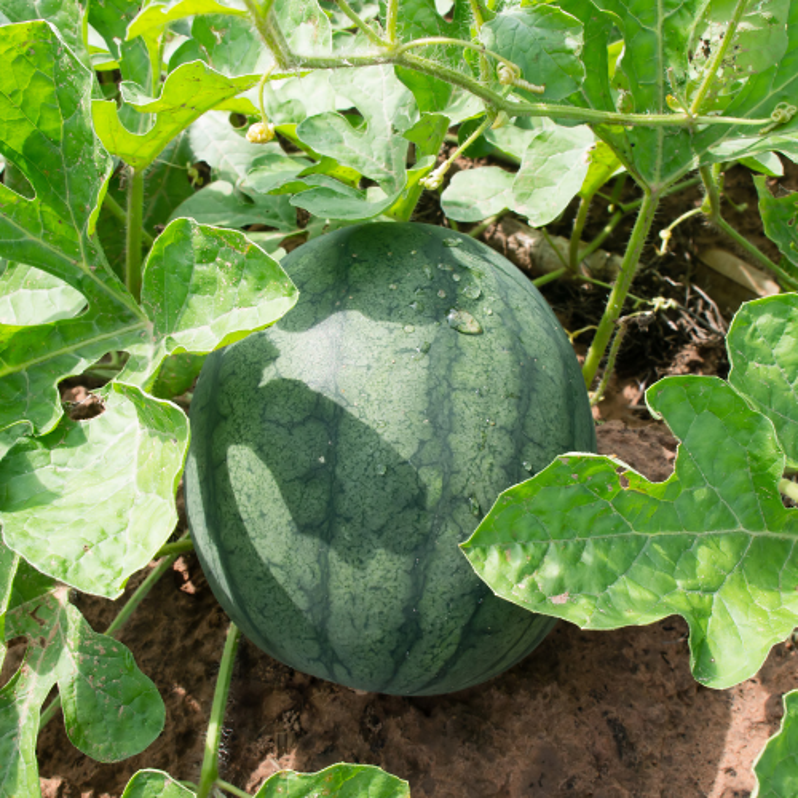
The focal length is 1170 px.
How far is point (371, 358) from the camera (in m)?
0.56
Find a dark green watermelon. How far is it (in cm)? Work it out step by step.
Location: (380, 457)
Edge pixels: (323, 677), (438, 227)
Span in pixels = √((438 - 323)² + (677 - 227)²) = 464 px
Real span ≈ 22.5 cm
Depth = focal length · real span / span in pixels = 1170 · 22.5 / 464 = 56.7 cm
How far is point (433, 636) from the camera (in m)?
0.56
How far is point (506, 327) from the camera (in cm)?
58.4
